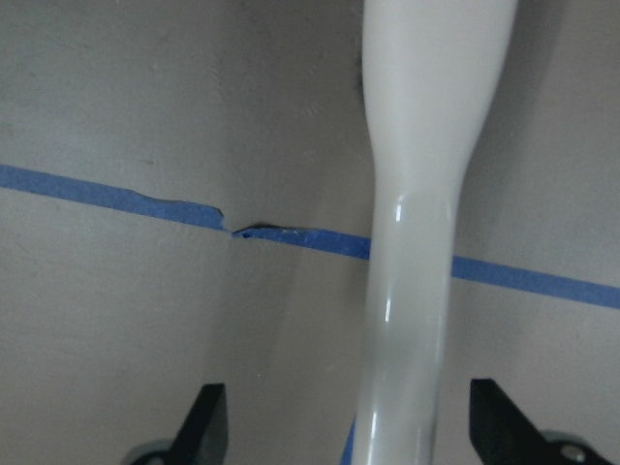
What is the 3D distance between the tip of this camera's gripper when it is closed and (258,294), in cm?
6.3

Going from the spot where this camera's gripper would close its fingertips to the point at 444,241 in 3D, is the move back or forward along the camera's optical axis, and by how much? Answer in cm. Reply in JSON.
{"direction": "back", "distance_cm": 4.0}

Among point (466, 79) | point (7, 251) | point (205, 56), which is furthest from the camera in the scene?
point (7, 251)

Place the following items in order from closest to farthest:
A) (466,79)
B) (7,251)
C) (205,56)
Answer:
(466,79)
(205,56)
(7,251)

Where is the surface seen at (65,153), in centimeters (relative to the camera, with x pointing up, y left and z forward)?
(3.3, 9.9, 18.1)

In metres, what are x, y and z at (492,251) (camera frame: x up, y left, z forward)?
(-0.007, -0.076, 0.189)

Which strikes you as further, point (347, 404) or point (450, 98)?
point (347, 404)

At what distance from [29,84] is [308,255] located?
5.02 inches

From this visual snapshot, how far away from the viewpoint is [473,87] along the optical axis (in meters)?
0.114

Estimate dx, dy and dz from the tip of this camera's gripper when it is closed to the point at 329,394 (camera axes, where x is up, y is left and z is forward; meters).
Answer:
(-0.021, 0.003, 0.061)

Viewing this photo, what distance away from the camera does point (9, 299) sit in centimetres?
20.8

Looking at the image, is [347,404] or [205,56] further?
[347,404]

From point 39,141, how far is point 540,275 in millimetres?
215

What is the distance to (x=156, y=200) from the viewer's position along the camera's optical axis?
18.7 centimetres

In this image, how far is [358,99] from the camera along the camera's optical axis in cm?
16.8

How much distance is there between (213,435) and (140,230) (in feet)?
0.320

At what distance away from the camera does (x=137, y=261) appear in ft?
0.649

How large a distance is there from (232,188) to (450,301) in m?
0.107

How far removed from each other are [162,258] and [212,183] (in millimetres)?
42

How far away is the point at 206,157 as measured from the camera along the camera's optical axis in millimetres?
179

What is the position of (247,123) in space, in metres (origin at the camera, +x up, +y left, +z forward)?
(0.043, 0.025, 0.174)

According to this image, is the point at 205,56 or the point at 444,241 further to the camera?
the point at 205,56

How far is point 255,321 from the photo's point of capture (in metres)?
0.207

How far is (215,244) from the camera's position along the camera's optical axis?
19.3cm

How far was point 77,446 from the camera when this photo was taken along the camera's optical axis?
24.1cm

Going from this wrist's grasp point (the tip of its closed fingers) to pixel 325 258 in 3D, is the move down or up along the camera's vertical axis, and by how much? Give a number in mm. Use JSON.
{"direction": "up", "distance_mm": 47}

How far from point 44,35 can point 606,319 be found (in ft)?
0.846
